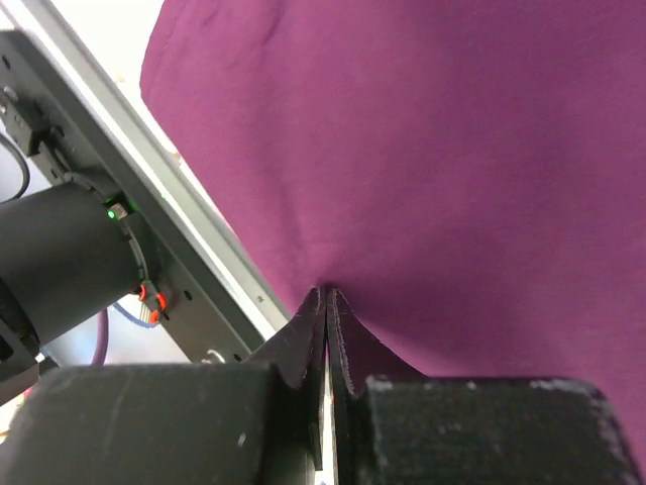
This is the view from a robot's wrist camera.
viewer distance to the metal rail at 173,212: 18.2 cm
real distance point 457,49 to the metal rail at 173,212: 14.3 cm
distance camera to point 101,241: 17.3 cm
